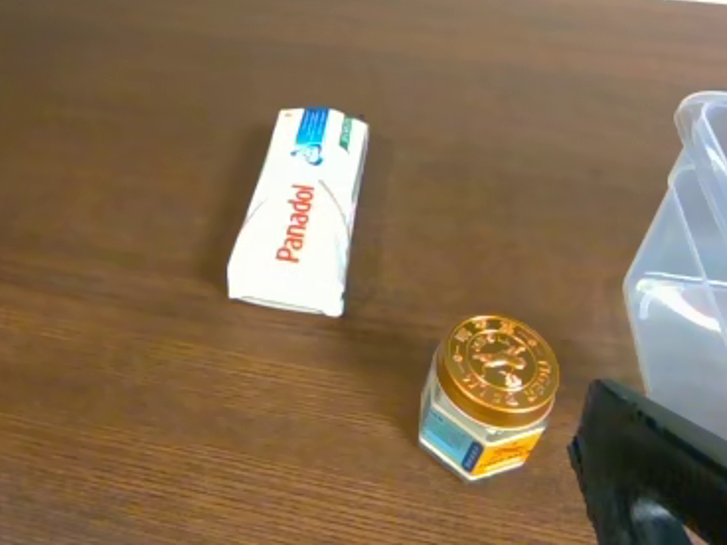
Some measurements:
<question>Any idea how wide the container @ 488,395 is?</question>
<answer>I'd put it at 4.0 centimeters.</answer>
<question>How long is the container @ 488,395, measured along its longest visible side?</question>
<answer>6.0 centimeters.</answer>
